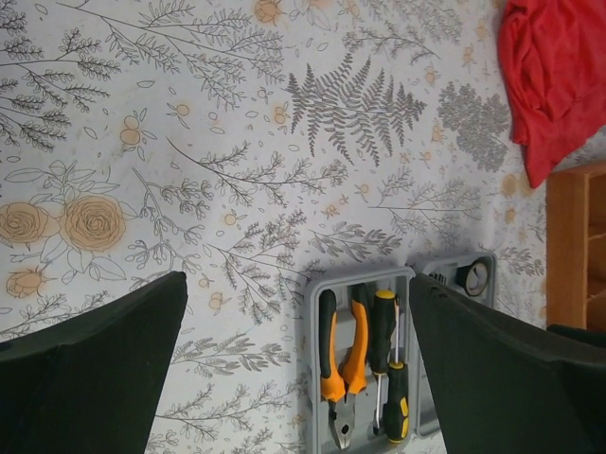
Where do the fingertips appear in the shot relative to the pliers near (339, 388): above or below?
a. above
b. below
a. above
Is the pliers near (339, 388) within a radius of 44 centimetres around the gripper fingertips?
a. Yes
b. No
a. Yes
